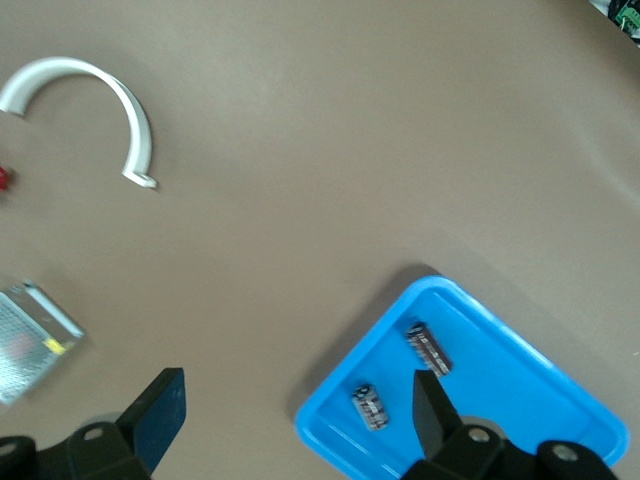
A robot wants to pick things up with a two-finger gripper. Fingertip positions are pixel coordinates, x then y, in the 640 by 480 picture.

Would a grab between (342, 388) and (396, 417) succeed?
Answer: Yes

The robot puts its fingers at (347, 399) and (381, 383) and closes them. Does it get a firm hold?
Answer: Yes

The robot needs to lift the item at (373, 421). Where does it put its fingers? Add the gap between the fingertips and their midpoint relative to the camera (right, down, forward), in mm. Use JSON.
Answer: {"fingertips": [[352, 411], [388, 392]], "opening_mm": 51, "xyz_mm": [58, 194, 476]}

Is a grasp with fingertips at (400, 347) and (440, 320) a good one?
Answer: Yes

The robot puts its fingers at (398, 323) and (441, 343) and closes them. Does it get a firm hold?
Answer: No

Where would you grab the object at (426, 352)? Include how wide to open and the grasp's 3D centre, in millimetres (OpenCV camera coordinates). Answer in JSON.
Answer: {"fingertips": [[411, 357], [445, 334]], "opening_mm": 48, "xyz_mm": [126, 122, 462]}

